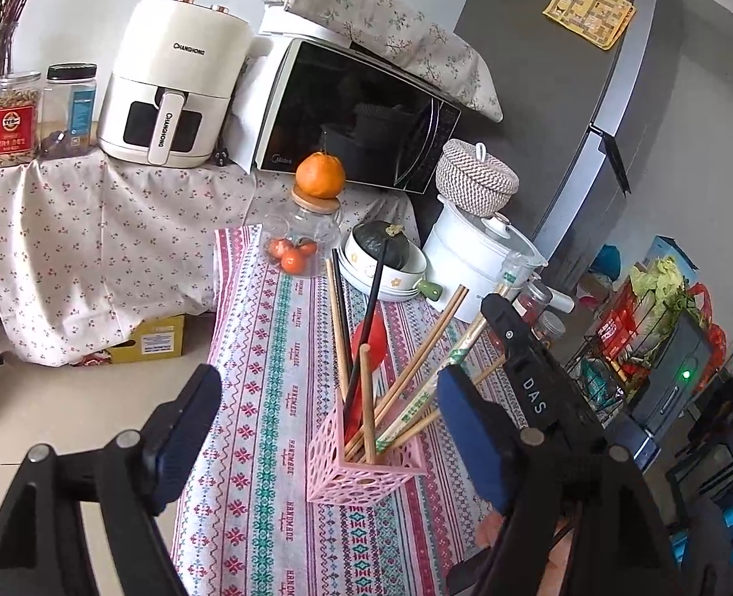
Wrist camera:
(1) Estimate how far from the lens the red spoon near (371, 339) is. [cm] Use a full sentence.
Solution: The camera is separated from the red spoon near (371, 339) by 25.5 cm.
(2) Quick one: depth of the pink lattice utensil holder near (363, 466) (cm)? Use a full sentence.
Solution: The camera depth at the pink lattice utensil holder near (363, 466) is 23.1 cm.
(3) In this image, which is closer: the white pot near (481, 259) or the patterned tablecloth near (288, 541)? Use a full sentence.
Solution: Of the white pot near (481, 259) and the patterned tablecloth near (288, 541), the camera is closer to the patterned tablecloth.
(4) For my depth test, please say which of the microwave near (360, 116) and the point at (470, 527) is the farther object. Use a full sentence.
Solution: When the microwave near (360, 116) and the point at (470, 527) are compared by camera distance, the farther is the microwave near (360, 116).
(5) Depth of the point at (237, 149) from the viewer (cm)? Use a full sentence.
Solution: The distance between the lens and the point at (237, 149) is 56.1 cm.
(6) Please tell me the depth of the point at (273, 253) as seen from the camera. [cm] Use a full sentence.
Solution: The point at (273, 253) lies at roughly 54.1 cm from the camera.
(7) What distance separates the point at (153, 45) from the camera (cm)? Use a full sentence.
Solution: The depth of the point at (153, 45) is 32.8 cm.
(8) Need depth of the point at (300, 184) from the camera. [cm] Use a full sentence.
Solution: The z-distance from the camera to the point at (300, 184) is 49.8 cm.
